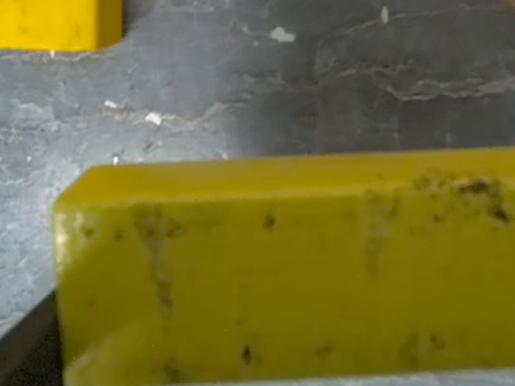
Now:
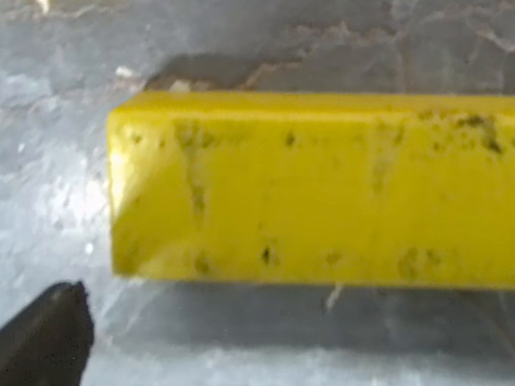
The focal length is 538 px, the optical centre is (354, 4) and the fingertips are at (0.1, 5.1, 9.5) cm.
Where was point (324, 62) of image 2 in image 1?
[264, 103]
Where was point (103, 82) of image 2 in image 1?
[94, 111]
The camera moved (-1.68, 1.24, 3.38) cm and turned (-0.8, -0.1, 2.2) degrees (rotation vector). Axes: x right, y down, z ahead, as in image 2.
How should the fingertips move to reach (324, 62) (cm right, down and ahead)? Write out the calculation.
In image 1: (264, 103)
Lens distortion: small
Corrected for the turn = (264, 103) rotated by (0.8, 0.1, -2.2) degrees = (269, 99)
Parallax in x = 269 - 324 = -55 px
Pixels from centre = 269 - 354 = -85 px
Depth = (focal length × move right - pixels from centre × move ahead) / parallax = (538 × (-1.68) - (-85) × 3.38) / (-55) = (-903.84 - (-287.3)) / (-55) = -616.54 / (-55) = 11.2 cm
Right of the camera = (x - centre x) × depth / focal length = (324 - 354) × 11.2 / 538 = -0.6 cm
Down from the camera = (y - centre y) × depth / focal length = (62 - 4) × 11.2 / 538 = 1.2 cm
Offset = (right, down, depth) - fingertips = (-0.6, 1.2, 11.2) - (0.1, 5.1, 9.5) = (-0.7, -3.9, 1.7) cm
Is that point where the fingertips would close? no
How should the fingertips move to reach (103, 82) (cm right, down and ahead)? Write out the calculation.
In image 1: (94, 111)
Lens distortion: small, but non-square pixels can throw off triangulation
Depth by eye ≈ 10.9 cm
Right of the camera = (x - centre x) × depth / focal length = (103 - 354) × 10.9 / 538 = -5.1 cm
Down from the camera = (y - centre y) × depth / focal length = (82 - 4) × 10.9 / 538 = 1.6 cm
Offset = (right, down, depth) - fingertips = (-5.1, 1.6, 10.9) - (0.1, 5.1, 9.5) = (-5.2, -3.5, 1.4) cm
Is that point where the fingertips would close? no
